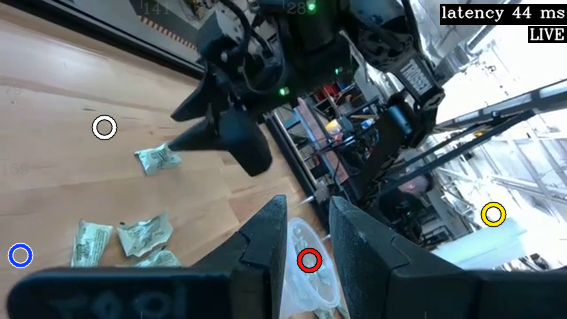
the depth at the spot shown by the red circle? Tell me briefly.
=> 36.7 centimeters from the camera.
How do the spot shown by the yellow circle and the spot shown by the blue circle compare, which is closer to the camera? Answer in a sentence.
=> I'd say the spot shown by the blue circle.
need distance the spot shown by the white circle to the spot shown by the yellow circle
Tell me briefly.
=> About 491.9 centimeters apart.
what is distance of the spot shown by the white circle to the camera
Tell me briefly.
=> About 28.2 centimeters.
